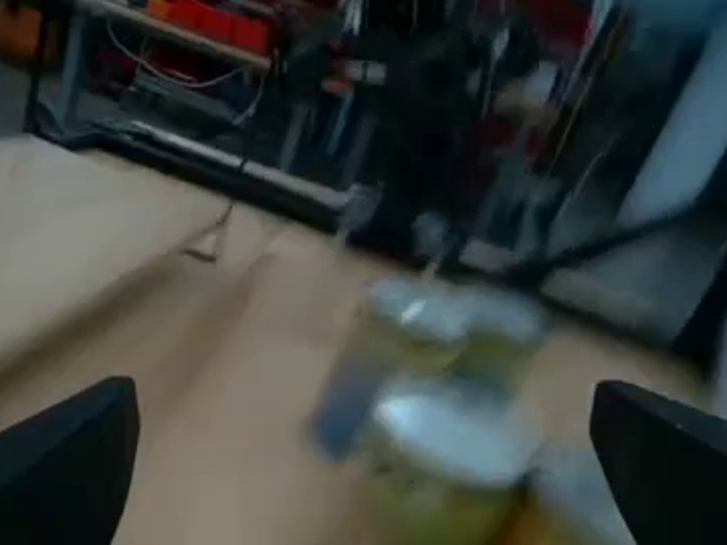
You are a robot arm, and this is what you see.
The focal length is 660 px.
What distance is the surface at (255, 251) from the camera at? A rough figure will do. Spell it out.
sixty-four centimetres

i need the depth for the cans located at (445, 459)
A rough figure will do. Spell it out.
twenty-five centimetres

What distance separates the surface at (190, 501) from the camera? A rough figure will do. Spell it out.
thirty-one centimetres

Estimate the distance that separates the cans located at (445, 459) and the surface at (255, 251). A rough figure will do. Spell it out.
forty-two centimetres

From the camera's point of view, is the surface at (322, 142) more than 200 centimetres away?
yes

depth check: the surface at (723, 437) beyond the surface at (568, 483)?
no

